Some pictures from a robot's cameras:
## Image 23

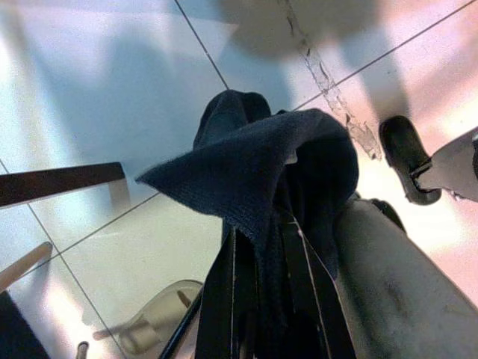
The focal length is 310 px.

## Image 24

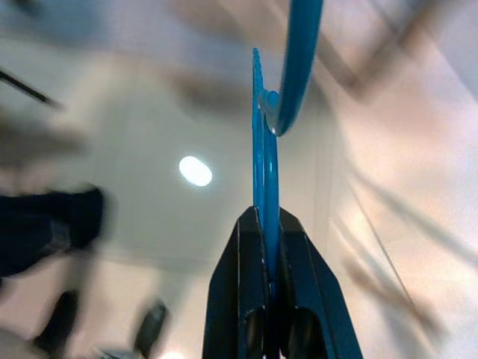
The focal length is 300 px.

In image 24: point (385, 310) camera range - 0.787 m
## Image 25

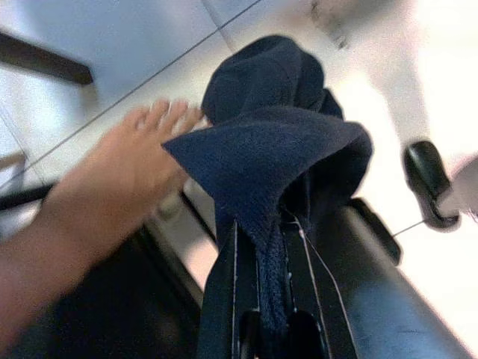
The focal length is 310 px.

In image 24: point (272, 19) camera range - 0.922 m
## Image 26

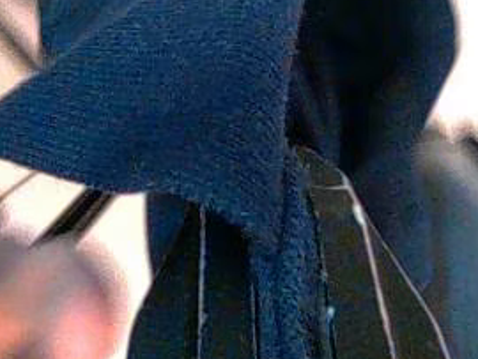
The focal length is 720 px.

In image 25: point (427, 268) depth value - 0.652 m
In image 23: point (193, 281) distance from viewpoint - 0.757 m
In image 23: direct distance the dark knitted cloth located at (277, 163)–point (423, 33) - 0.678 m
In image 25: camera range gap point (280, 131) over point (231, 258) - 0.025 m
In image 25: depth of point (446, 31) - 0.615 m
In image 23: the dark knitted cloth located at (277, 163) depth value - 0.081 m
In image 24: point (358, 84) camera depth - 0.878 m
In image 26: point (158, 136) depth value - 0.083 m
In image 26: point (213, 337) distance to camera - 0.071 m
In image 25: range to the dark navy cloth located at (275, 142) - 0.093 m
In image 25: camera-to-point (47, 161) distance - 0.777 m
